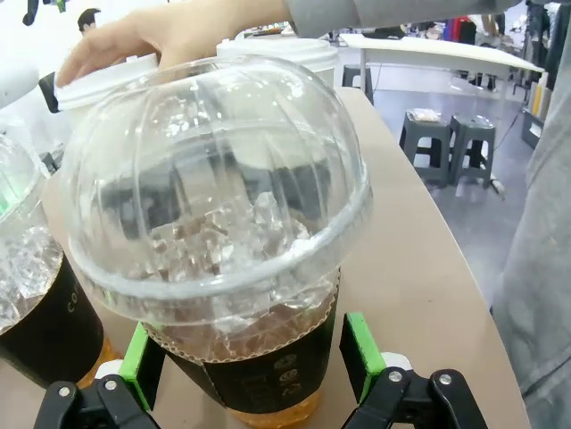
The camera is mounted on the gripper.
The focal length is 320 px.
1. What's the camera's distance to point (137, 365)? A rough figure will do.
Roughly 4 inches
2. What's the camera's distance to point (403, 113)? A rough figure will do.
Roughly 118 inches
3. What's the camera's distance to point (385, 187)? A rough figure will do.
Roughly 14 inches
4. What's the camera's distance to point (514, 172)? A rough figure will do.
Roughly 81 inches
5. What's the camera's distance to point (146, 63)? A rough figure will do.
Roughly 8 inches
